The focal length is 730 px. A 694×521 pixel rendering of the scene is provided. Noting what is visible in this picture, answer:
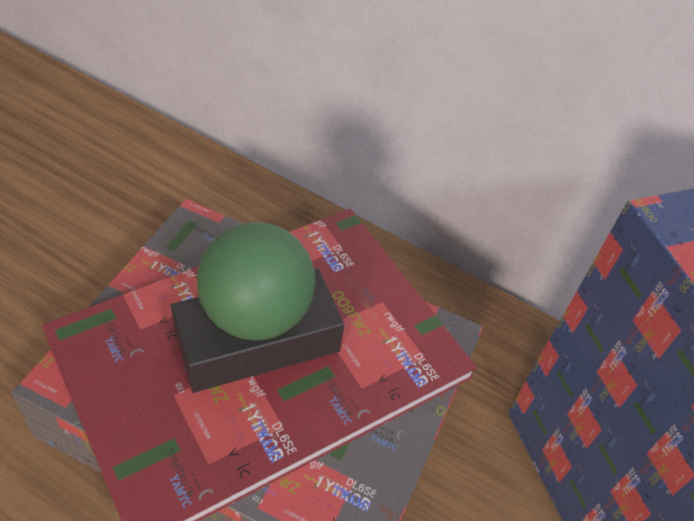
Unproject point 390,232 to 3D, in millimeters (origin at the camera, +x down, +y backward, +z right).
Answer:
(-24, -633, 38)

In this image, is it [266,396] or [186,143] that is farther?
[186,143]

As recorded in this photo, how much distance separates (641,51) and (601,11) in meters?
0.033

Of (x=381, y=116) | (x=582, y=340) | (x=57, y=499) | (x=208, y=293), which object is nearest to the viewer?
(x=208, y=293)

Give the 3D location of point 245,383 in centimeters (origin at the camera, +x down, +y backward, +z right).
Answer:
(7.5, -44.4, -6.2)

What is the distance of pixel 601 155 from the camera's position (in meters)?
0.480

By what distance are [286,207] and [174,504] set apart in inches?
12.10

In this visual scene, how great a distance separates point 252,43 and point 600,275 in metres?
0.341

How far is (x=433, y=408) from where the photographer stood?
46.0 cm

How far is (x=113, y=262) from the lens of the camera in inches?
22.98

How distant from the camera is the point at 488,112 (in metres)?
0.506

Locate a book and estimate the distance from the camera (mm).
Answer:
(257, 419), 430 mm

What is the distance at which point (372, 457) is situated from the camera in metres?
0.435

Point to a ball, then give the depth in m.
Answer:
[255,280], 0.379 m

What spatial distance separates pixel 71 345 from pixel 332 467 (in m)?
0.178

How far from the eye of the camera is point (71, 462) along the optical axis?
476mm

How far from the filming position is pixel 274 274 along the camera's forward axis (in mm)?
382

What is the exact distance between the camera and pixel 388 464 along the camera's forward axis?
0.433 m

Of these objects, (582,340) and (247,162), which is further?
(247,162)
